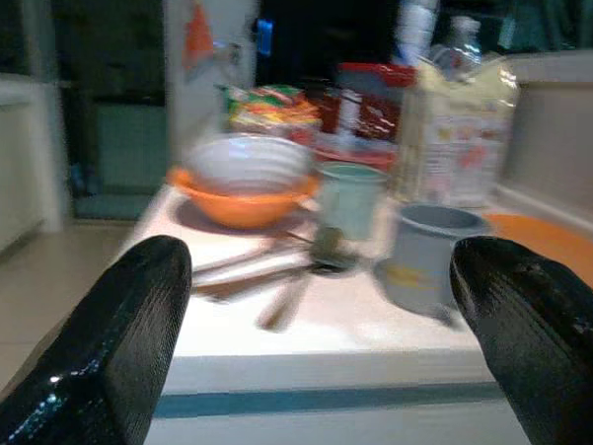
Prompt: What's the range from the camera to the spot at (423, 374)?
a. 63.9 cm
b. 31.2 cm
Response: b.

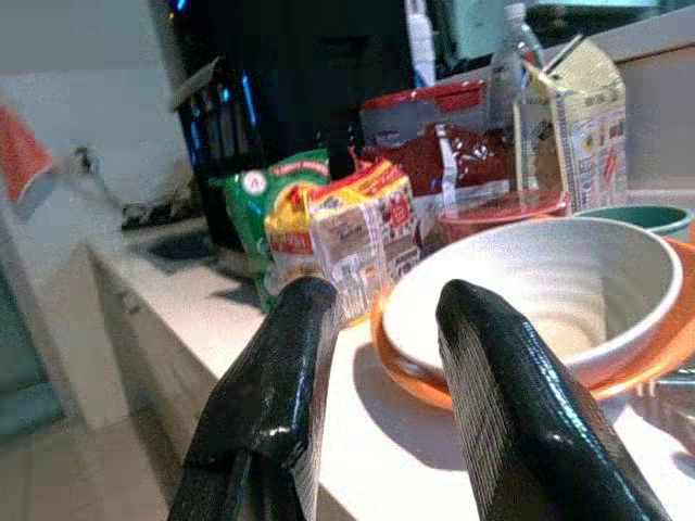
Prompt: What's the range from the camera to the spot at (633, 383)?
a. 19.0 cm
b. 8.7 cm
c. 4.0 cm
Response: a.

